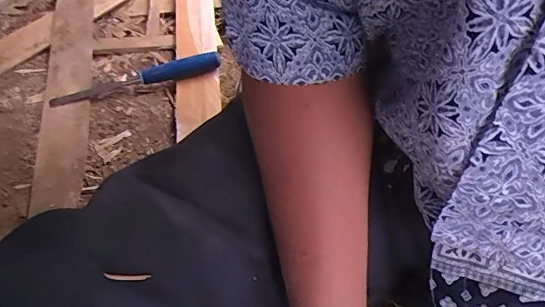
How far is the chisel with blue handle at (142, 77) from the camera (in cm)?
59.0
